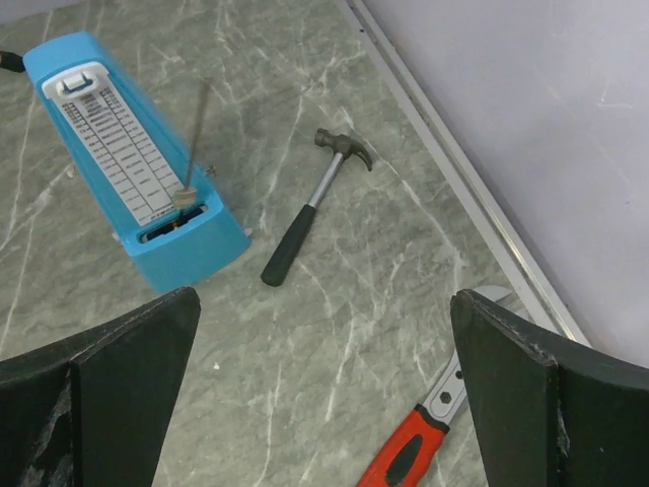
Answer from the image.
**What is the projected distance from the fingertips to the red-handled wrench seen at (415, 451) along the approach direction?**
0.6cm.

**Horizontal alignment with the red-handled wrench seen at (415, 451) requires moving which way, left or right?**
Right.

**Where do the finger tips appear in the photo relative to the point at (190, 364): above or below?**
Above.

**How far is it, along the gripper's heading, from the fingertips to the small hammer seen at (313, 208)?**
20.2cm.

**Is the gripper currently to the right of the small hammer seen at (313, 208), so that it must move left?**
Yes.

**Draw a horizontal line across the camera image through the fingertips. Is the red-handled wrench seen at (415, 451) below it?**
Yes.

